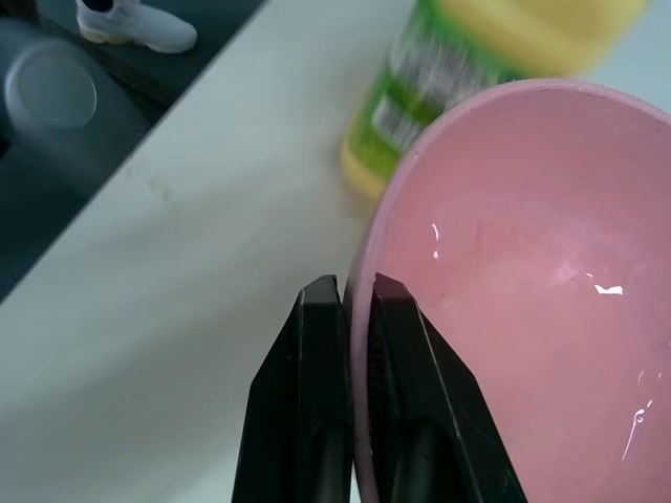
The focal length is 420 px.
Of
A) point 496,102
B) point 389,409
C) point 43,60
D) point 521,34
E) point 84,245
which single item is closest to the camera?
point 389,409

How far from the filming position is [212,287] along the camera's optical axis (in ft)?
0.620

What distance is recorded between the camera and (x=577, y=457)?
0.443 ft

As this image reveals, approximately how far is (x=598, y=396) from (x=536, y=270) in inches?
1.93

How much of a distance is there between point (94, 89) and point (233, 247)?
271mm

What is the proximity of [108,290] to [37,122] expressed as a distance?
0.809 ft

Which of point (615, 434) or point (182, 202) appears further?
point (182, 202)

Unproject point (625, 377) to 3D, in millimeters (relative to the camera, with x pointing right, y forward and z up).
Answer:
(104, 144, -45)

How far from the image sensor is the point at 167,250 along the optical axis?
191 mm

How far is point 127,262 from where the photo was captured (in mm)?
185

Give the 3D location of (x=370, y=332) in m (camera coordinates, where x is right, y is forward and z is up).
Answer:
(0.007, 0.073, -0.014)

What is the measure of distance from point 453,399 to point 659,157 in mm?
102

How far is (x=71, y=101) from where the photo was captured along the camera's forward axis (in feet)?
1.145

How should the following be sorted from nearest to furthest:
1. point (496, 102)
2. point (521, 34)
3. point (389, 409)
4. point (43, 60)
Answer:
1. point (389, 409)
2. point (496, 102)
3. point (521, 34)
4. point (43, 60)

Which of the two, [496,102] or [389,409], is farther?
[496,102]

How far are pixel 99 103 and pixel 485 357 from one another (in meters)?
0.383

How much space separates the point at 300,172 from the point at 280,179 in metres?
0.011

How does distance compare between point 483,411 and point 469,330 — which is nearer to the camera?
point 483,411

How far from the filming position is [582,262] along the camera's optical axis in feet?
0.469

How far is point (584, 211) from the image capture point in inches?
5.36

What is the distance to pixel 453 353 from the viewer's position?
6.8 centimetres

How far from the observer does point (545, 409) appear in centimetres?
13.7

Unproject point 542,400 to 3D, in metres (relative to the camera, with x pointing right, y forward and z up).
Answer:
(0.071, 0.137, -0.050)
